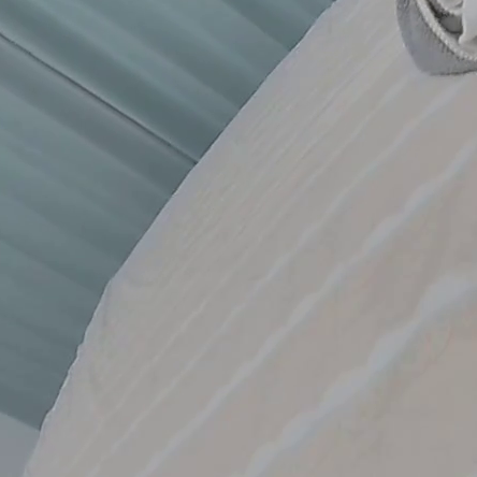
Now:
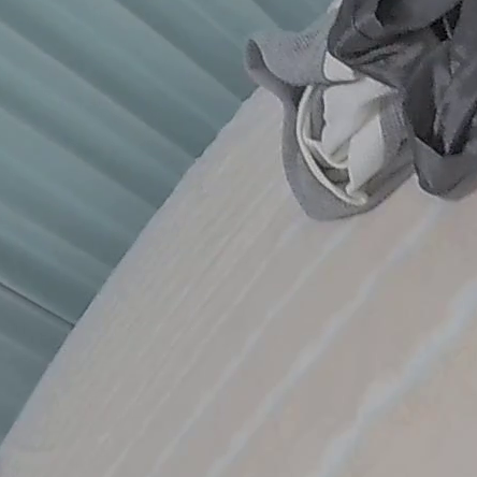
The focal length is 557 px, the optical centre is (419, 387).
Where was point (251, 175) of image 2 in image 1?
[378, 21]
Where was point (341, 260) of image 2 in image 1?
[442, 123]
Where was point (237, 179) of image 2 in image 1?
[364, 25]
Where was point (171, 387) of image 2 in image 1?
[256, 241]
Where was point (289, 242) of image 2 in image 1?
[396, 96]
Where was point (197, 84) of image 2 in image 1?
out of view
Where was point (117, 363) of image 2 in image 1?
[219, 209]
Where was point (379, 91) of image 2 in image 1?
out of view
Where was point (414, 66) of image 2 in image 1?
out of view
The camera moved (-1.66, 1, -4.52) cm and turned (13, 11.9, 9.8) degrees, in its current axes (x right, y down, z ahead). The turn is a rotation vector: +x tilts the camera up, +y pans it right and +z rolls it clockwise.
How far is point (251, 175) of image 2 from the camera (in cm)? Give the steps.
Match in image 1: (378, 21)
Lens distortion: too large to triangulate
Depth by eye ≈ 60.7 cm
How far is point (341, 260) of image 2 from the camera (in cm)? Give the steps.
Match in image 1: (442, 123)
Lens distortion: too large to triangulate
Depth by eye ≈ 33.2 cm
